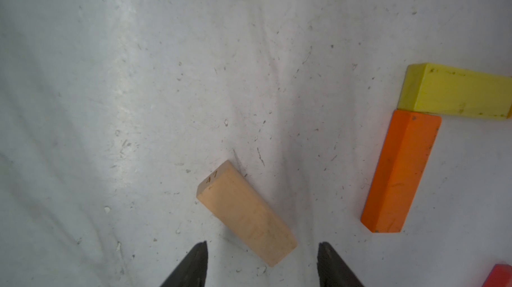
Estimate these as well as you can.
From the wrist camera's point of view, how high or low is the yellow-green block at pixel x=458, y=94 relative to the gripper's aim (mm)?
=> Moving 59 mm up aligns it.
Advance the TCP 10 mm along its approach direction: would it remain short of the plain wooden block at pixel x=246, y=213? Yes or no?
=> yes
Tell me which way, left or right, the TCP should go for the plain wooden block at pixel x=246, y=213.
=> Left, as far as I can tell.
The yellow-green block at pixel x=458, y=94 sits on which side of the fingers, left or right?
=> Looks like right.
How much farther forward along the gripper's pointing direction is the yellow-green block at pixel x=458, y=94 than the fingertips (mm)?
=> About 70 mm.
